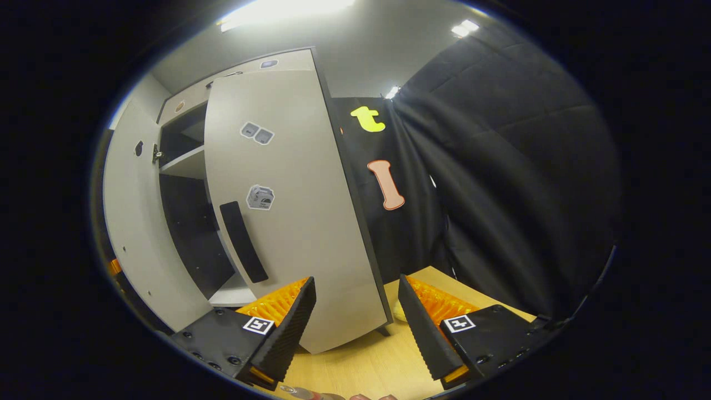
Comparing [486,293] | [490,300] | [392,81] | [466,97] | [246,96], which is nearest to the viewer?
[246,96]

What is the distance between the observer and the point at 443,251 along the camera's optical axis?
1.031 m

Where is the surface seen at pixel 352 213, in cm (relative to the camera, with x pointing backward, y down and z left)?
(-36.1, 2.2, 0.8)

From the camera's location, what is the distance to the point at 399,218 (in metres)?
0.950

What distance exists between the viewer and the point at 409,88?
3.016 ft

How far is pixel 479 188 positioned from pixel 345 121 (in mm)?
890

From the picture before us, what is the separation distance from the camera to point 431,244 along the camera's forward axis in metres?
1.015

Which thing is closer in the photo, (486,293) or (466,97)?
(466,97)

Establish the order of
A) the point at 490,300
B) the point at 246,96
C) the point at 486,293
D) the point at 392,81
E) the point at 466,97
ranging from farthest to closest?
the point at 392,81
the point at 486,293
the point at 466,97
the point at 490,300
the point at 246,96

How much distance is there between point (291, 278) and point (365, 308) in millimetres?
222

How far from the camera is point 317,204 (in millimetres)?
328

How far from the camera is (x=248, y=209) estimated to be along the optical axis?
0.267 m

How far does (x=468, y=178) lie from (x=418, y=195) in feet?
1.080

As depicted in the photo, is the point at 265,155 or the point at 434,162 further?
the point at 434,162

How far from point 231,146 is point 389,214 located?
0.805 metres

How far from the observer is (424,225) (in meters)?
1.014

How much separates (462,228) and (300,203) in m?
0.988

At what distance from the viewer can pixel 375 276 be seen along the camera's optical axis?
39.1 centimetres

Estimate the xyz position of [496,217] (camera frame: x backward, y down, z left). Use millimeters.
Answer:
(-686, 77, -704)

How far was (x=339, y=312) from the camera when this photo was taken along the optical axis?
354 mm

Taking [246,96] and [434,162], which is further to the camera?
[434,162]

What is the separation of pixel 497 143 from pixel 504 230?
1.575 ft

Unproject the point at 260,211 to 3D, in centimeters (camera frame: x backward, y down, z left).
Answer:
(-27.8, 1.6, 16.7)
